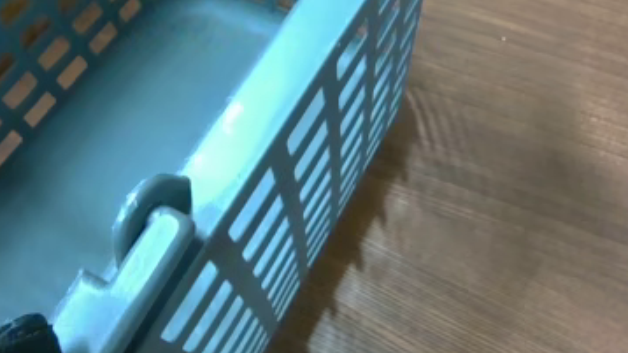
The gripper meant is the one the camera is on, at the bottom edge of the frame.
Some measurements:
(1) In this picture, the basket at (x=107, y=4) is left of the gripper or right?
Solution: left
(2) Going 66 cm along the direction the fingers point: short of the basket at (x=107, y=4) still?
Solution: no
